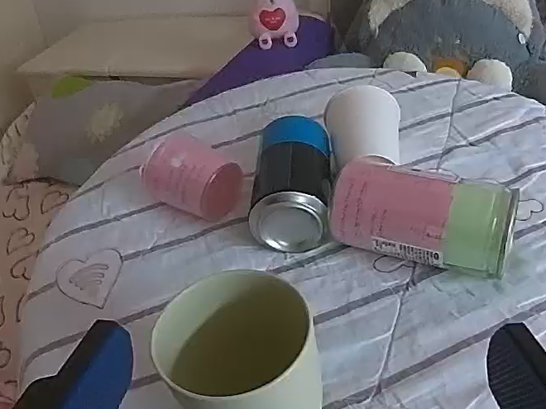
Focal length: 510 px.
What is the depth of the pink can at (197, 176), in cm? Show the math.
Real span ≈ 6.2 cm
Edge pixels: (183, 211), (210, 145)
Span in the image = sqrt((210 - 183)^2 + (211 - 145)^2) = 71 px
Depth = focal length * real span / span in the image = 510 * 6.2 / 71 = 44.5 cm
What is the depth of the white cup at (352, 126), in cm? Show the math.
Real span ≈ 6.5 cm
Edge pixels: (327, 130), (399, 121)
Span in the image = sqrt((399 - 327)^2 + (130 - 121)^2) = 73 px
Depth = focal length * real span / span in the image = 510 * 6.5 / 73 = 45.4 cm
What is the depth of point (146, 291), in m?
0.383
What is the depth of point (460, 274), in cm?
36.3
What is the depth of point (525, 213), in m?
0.404
